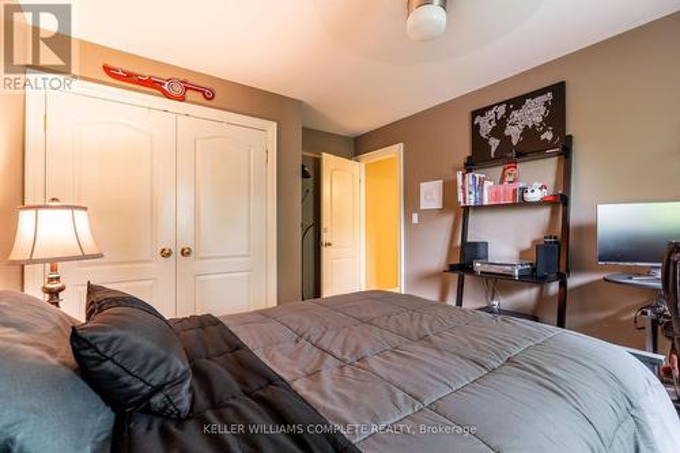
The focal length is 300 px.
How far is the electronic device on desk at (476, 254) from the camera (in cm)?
272.3
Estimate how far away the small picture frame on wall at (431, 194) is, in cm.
322.3
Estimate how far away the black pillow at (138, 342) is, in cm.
64.7
